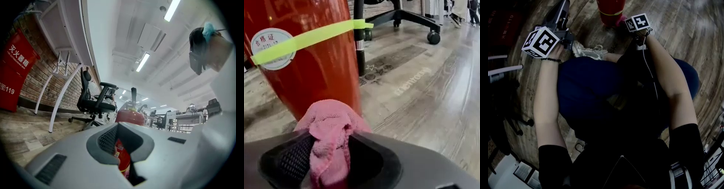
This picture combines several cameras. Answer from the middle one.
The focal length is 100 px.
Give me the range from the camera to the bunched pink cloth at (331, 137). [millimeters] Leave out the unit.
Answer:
85
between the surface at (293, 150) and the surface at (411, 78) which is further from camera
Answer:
surface at (411, 78)
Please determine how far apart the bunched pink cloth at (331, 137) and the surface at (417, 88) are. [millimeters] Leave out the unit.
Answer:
216
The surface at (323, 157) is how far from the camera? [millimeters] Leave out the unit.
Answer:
79
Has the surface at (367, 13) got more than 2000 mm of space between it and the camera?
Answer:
no
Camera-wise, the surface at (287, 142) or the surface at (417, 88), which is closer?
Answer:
surface at (287, 142)
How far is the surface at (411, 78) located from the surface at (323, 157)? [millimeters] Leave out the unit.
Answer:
261
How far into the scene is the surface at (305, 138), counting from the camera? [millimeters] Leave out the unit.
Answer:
73
